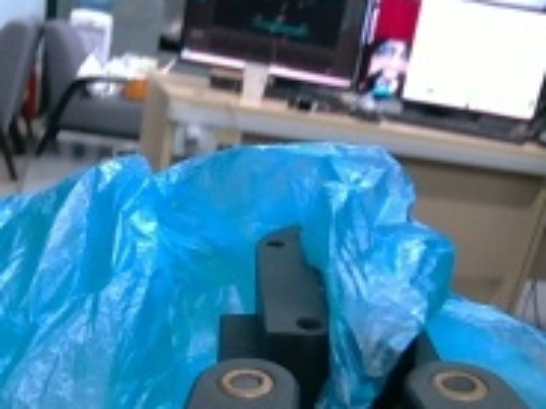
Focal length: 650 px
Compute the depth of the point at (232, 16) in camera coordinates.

204 centimeters

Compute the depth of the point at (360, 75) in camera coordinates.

228 centimeters

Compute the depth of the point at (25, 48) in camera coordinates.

332 centimeters

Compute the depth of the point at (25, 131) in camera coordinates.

377 centimeters

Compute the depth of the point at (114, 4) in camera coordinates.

479 centimeters

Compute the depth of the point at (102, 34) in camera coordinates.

436 centimeters

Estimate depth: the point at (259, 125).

171 centimeters

